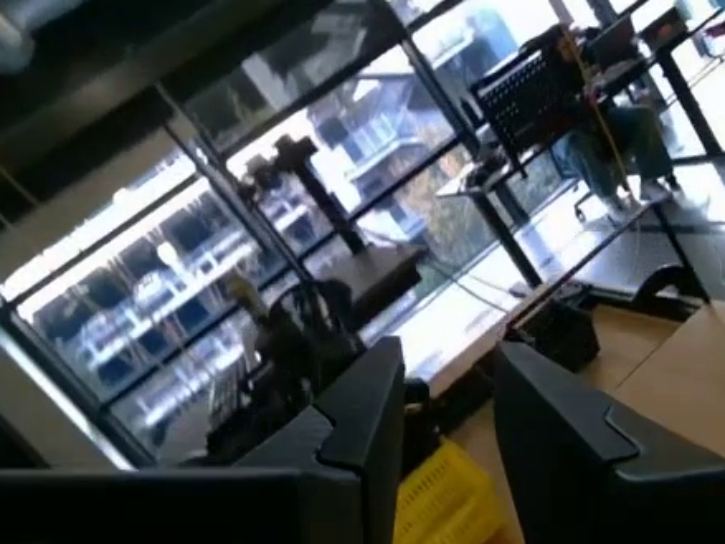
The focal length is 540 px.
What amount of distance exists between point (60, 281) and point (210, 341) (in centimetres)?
93.3

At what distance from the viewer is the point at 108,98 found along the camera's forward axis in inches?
121.78

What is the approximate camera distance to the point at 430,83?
371.8 cm

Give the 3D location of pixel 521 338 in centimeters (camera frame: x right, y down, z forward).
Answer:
(23.6, 9.8, 78.3)

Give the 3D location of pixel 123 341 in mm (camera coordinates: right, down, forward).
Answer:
(-1474, 429, 3423)

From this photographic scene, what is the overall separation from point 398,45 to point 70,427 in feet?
10.028

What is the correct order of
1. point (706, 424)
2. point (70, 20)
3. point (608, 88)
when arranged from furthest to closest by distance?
point (70, 20) > point (608, 88) > point (706, 424)

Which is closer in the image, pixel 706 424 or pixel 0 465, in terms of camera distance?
pixel 706 424

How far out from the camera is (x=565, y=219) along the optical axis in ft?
11.437

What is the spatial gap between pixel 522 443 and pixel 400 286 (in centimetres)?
110.0

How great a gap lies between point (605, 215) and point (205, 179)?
251.8 centimetres

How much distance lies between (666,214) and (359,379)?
127.42 inches

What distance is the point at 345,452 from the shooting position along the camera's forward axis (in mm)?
62

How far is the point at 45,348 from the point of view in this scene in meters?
3.324

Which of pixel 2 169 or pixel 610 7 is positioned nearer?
pixel 2 169

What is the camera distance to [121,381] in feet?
11.306

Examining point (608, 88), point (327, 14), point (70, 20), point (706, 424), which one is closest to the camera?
point (706, 424)

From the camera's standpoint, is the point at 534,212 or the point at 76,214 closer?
the point at 76,214

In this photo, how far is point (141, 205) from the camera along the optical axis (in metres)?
3.320

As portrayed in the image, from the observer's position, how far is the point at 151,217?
335.0 centimetres

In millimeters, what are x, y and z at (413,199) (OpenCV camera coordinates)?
(377, -525, 3859)

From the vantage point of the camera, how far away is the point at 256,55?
133.52 inches

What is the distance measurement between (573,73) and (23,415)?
332.8cm
